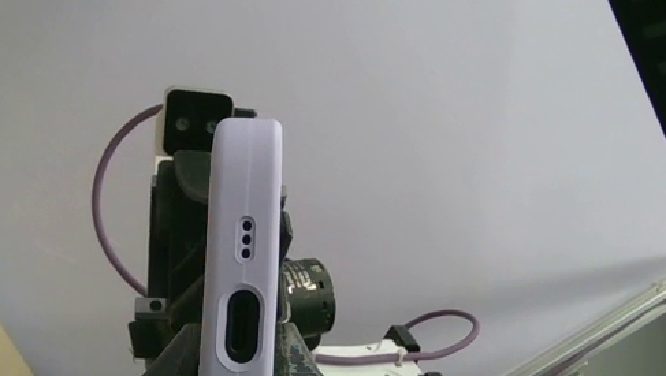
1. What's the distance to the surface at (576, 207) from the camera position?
It's 87.5 cm away.
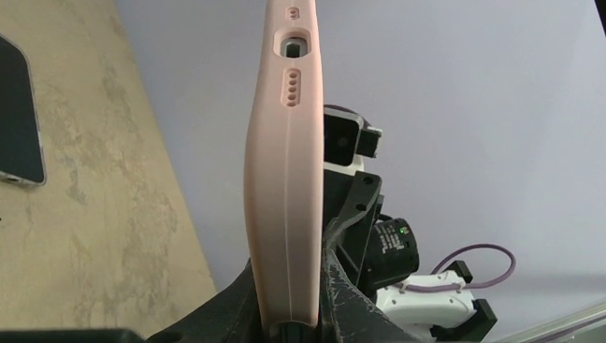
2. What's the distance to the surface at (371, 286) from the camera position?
It's 37.2 cm away.
